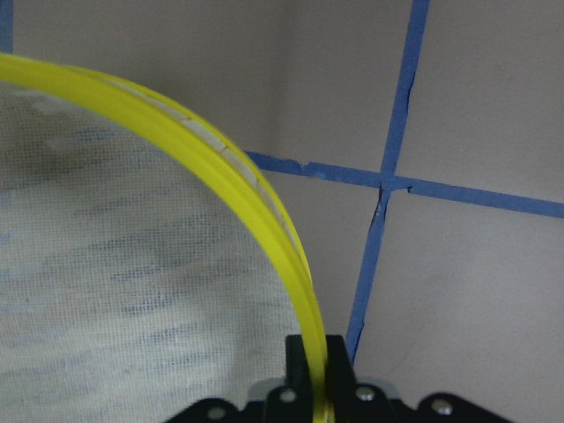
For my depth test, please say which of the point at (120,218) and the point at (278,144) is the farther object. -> the point at (278,144)
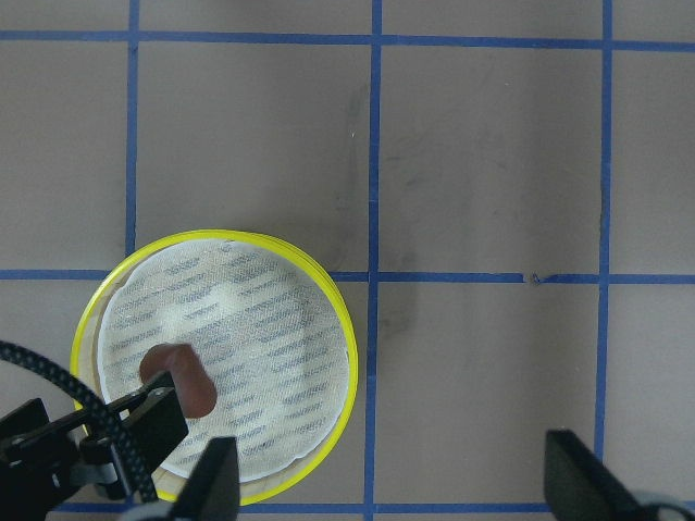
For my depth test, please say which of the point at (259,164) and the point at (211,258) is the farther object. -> the point at (259,164)
